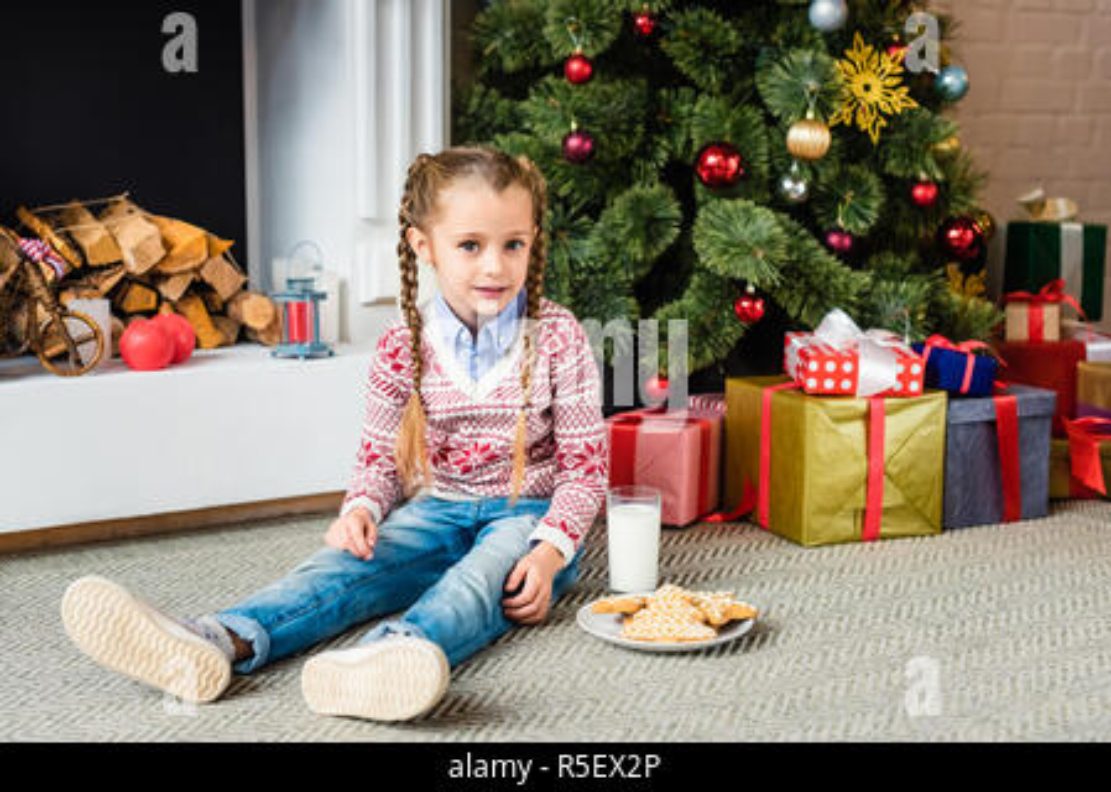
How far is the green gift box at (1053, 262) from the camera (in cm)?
274.4
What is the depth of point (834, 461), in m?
1.99
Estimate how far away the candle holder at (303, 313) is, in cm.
217.4
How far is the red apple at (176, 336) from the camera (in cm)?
205.3
